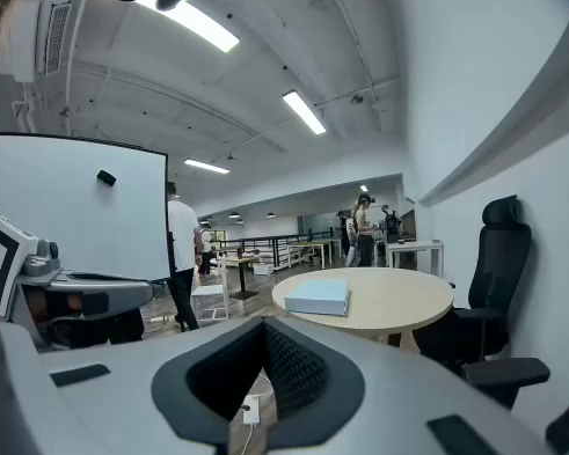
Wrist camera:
Input: Where in the image can you see a round table? If something is missing from the image, reply "NOT_FOUND".
Output: (409, 287)
Input: Do you think the point at (211, 284) or the point at (289, 177) is closer to the camera?
Output: point at (211, 284)
Input: Which is farther from the spot the photo was taken from, the point at (235, 192) or the point at (411, 173)?
Output: point at (235, 192)
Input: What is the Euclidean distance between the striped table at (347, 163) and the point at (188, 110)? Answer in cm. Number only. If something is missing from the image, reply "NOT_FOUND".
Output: NOT_FOUND
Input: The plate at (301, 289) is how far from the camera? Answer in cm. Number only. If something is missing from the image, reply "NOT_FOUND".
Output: NOT_FOUND
